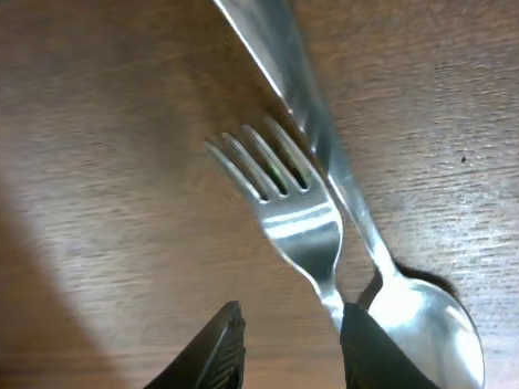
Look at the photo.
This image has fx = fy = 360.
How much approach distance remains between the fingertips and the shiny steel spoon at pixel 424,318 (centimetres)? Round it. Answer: Estimated 4 centimetres.
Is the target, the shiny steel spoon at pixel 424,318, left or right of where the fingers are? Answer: Hmm, right.
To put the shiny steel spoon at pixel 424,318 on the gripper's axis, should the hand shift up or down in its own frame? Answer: Move down.
